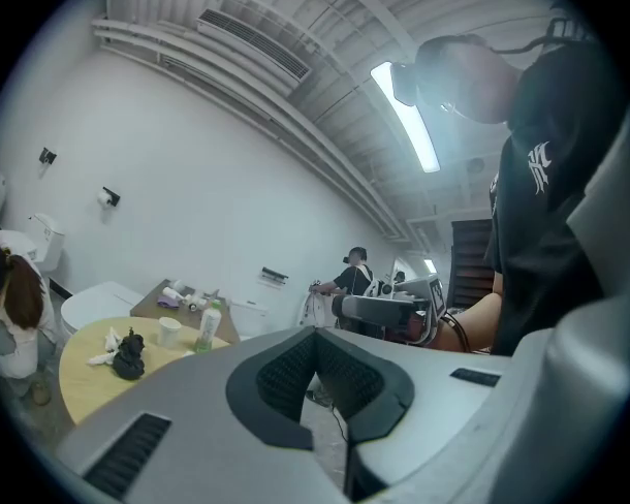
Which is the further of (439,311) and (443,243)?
(443,243)

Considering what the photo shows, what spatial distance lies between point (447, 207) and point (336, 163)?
1.770 metres

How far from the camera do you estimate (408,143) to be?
116.3cm

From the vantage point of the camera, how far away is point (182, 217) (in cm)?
102.0

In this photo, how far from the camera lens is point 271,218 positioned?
59.37 inches

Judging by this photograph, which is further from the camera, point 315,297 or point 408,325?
point 315,297

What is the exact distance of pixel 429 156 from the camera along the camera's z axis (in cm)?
108.5

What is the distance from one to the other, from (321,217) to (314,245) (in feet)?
1.193

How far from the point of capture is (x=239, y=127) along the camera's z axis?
1.214 metres

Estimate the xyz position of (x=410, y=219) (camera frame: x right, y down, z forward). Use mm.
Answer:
(1490, -503, 2199)

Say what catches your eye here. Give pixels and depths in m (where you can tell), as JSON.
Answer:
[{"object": "white cup", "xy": [169, 333]}, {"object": "green bottle", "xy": [205, 327], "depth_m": 0.378}, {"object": "table", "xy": [85, 366]}]

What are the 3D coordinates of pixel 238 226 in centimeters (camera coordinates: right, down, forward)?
(-69.1, -22.6, 131.6)

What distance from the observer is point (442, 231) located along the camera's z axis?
2.267 metres

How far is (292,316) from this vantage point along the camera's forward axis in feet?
5.564

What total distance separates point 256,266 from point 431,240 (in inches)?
122.96

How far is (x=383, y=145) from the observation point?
1.422 meters

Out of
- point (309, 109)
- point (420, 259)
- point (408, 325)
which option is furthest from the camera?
point (420, 259)

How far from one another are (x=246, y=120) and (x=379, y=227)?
101.87 inches
